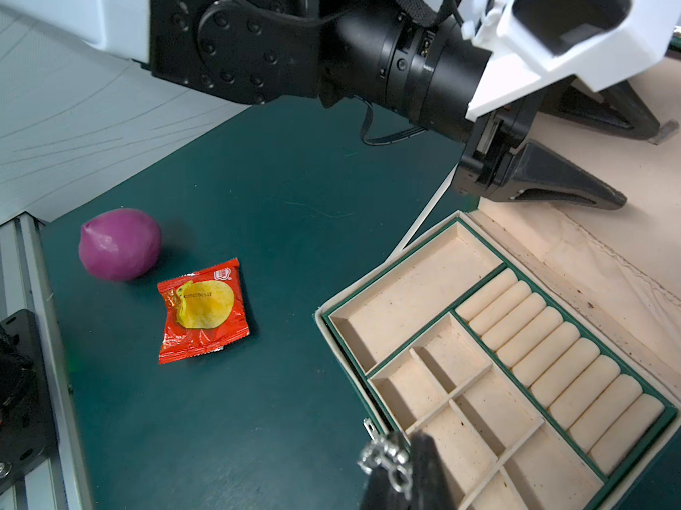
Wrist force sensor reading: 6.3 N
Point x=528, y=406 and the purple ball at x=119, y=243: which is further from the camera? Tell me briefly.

the purple ball at x=119, y=243

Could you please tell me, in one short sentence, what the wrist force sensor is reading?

The wrist force sensor is reading 6.3 N.

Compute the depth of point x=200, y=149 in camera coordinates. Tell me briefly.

Depth: 62.4 centimetres.

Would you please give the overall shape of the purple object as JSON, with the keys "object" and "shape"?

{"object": "purple object", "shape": "round"}

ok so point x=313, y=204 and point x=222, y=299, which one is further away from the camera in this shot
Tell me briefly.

My answer is point x=313, y=204.

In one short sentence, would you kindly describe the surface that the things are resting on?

They are resting on a smooth, dark green tabletop.

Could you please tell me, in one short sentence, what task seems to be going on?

A robot seems to be putting a piece of silvery jewelry into a jewelry box.

